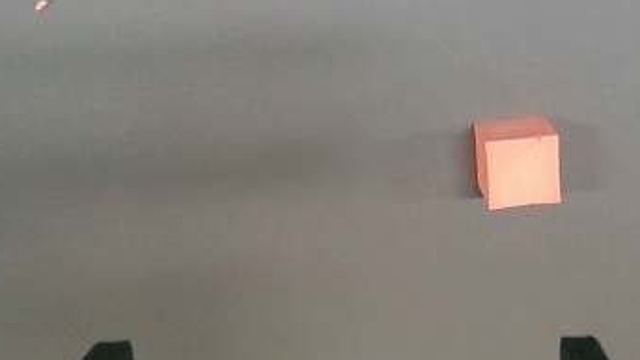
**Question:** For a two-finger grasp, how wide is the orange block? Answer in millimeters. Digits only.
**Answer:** 66

